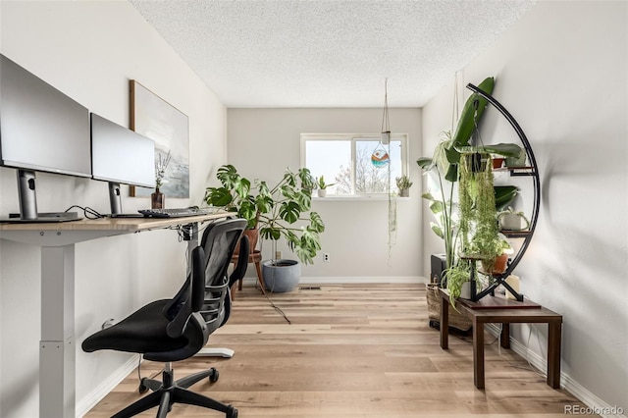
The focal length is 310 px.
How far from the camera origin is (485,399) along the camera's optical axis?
170cm

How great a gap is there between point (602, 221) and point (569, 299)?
1.64 ft

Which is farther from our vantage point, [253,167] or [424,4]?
[253,167]

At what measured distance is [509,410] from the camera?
1603 millimetres

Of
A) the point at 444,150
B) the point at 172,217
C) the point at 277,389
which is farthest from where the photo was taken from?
the point at 444,150

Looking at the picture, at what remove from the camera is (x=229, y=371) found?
78.2 inches

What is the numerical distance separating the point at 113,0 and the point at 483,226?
257cm

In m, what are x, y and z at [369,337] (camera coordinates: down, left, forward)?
(1.02, -0.44, 2.50)

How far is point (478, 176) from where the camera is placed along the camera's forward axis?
191 cm

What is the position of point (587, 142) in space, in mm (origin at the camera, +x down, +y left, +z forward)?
(-350, -1445, 1664)

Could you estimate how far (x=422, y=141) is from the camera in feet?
13.7

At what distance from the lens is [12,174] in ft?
4.06

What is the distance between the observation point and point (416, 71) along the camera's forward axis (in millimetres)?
3047

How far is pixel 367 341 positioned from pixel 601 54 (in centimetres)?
222

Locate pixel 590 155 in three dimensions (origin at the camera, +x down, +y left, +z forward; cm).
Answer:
(-28, -145, 165)

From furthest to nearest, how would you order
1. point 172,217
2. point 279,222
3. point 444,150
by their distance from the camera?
point 279,222, point 444,150, point 172,217

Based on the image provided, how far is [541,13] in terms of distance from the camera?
1970 millimetres

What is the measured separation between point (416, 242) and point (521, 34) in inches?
103

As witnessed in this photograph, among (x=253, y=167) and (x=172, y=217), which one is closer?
(x=172, y=217)

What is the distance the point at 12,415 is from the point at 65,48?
1.59 m

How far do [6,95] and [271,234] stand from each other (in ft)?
8.90

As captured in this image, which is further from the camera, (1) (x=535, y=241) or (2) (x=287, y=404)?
(1) (x=535, y=241)

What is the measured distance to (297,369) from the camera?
6.61 feet
